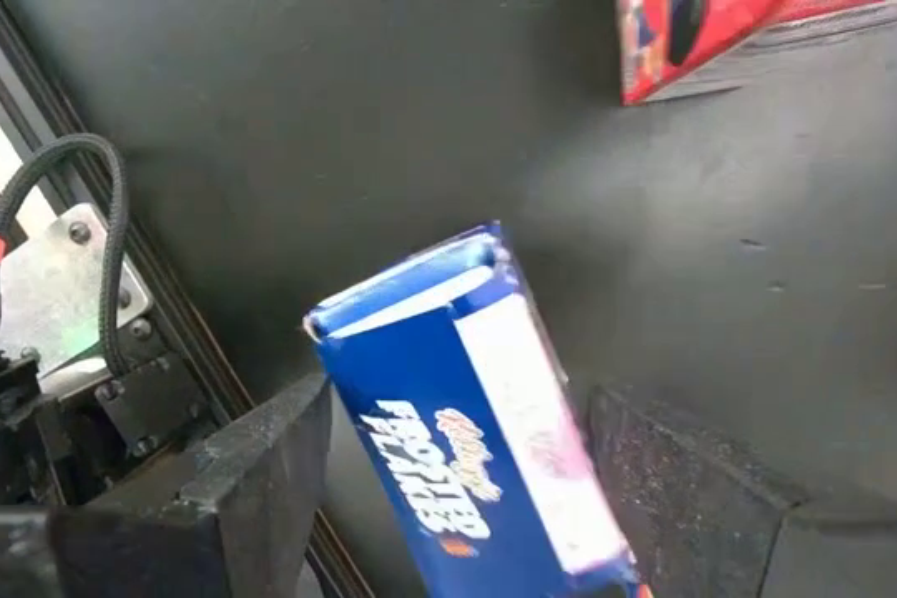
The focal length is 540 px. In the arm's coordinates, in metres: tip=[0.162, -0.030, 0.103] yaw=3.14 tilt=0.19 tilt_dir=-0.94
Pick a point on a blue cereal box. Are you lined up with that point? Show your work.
Blue cereal box: at (434, 349)
Going straight down, the gripper lands at: (461, 397)
Error right in the picture ~ -0.005 m
Error up in the picture ~ 0.013 m
Picture right, in the arm's axes = (cos(yaw), sin(yaw)) = (cos(3.14), sin(3.14)) = (-1.000, 0.002)
Picture up, in the arm's axes = (-sin(yaw), cos(yaw)) = (-0.002, -1.000)
Move = error right * picture right + error up * picture up = -0.005 * (-1.000, 0.002) + 0.013 * (-0.002, -1.000) = (0.005, -0.013) m
Target = tip + move = (0.162, -0.030) + (0.005, -0.013) = (0.167, -0.043) m
Length of the move = sqrt(0.005**2 + (-0.013)**2) = 0.014 m
Lined up (within 0.02 m)? 0.014 < 0.02, so yes
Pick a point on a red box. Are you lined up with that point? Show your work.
Red box: at (700, 44)
Going straight down, the gripper lands at: (461, 397)
Error right in the picture ~ 0.053 m
Error up in the picture ~ 0.074 m
Picture right, in the arm's axes = (cos(yaw), sin(yaw)) = (cos(3.14), sin(3.14)) = (-1.000, 0.002)
Picture up, in the arm's axes = (-sin(yaw), cos(yaw)) = (-0.002, -1.000)
Move = error right * picture right + error up * picture up = 0.053 * (-1.000, 0.002) + 0.074 * (-0.002, -1.000) = (-0.053, -0.074) m
Target = tip + move = (0.162, -0.030) + (-0.053, -0.074) = (0.109, -0.104) m
Length of the move = sqrt((-0.053)**2 + (-0.074)**2) = 0.091 m
Lined up (within 0.02 m)? 0.091 >= 0.02, so no
